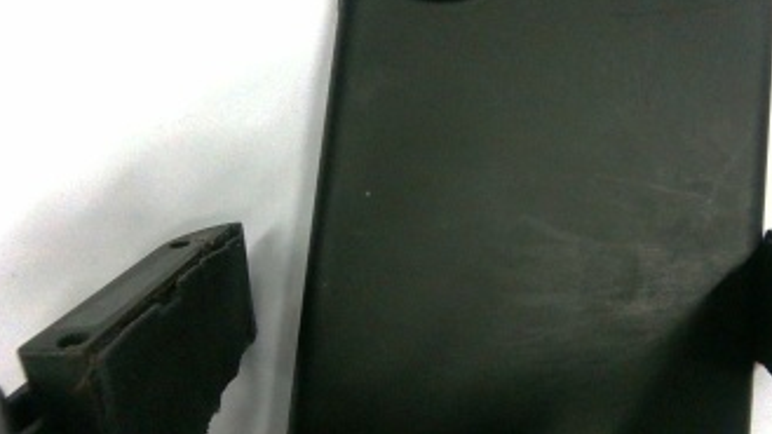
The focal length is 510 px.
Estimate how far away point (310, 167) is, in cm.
9.5
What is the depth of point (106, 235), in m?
0.095
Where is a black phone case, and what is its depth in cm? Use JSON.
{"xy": [524, 369], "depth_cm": 7.7}
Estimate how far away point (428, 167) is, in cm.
7.8
